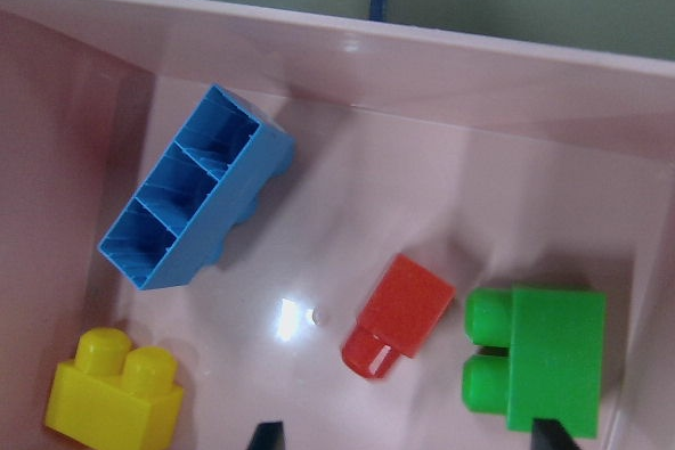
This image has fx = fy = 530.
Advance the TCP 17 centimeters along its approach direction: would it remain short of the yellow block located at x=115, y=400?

Nope

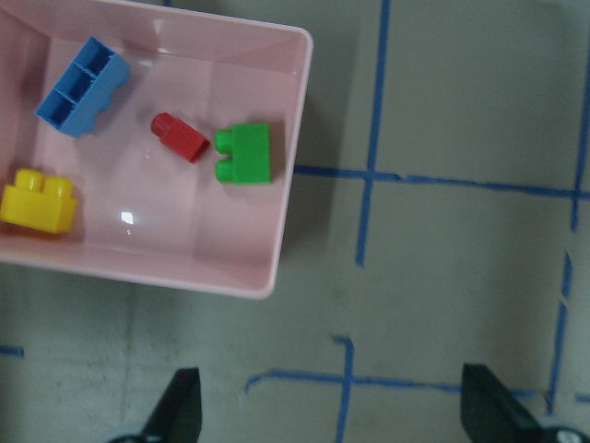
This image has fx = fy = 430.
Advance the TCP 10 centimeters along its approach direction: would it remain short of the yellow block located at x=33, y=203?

Yep

